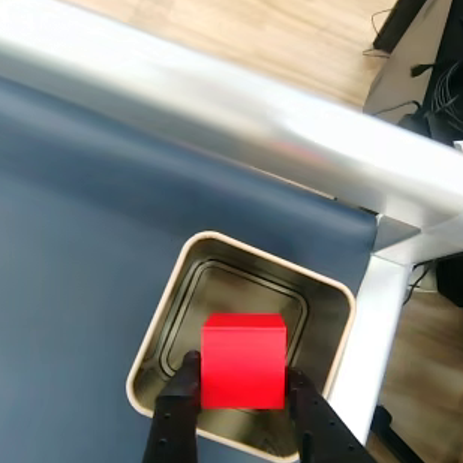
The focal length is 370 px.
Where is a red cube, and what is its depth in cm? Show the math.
Position in the image: (243, 361)
Edge pixels: (201, 361), (286, 361)
Apparent span = 286 - 201 = 85 px
Physical span ≈ 3.4 cm
Depth = focal length * physical span / apparent span = 370 * 3.4 / 85 = 14.8 cm
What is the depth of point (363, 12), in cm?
92.8
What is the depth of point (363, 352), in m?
0.25
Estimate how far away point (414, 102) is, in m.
0.56
